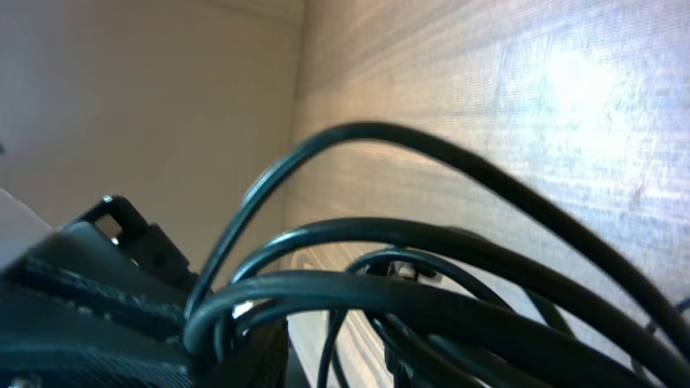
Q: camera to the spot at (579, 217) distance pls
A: 19.4 cm
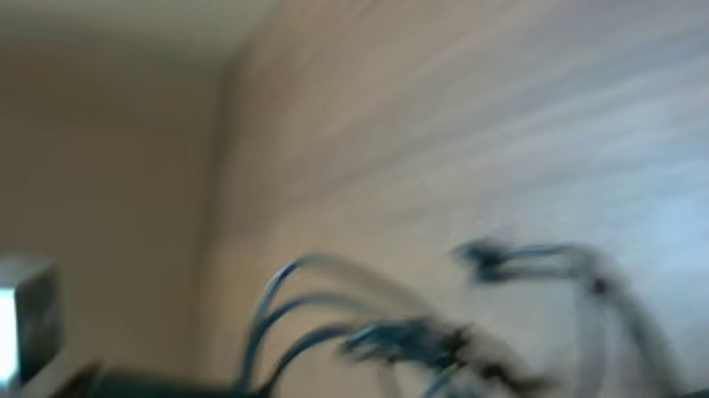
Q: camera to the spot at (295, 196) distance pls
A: 62.9 cm
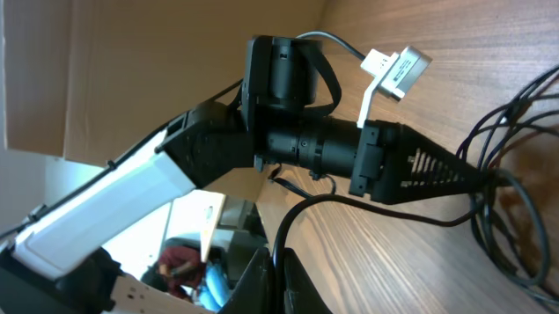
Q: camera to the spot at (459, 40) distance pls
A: 34.8 cm
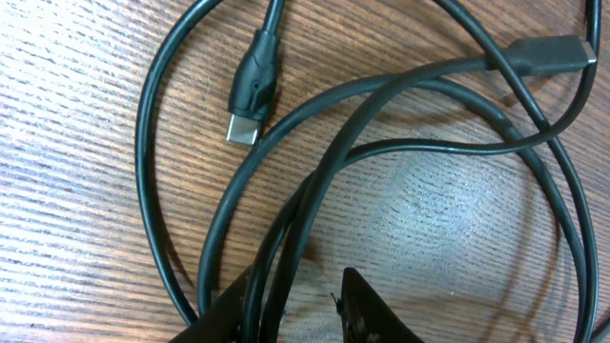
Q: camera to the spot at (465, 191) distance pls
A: 11.2 cm
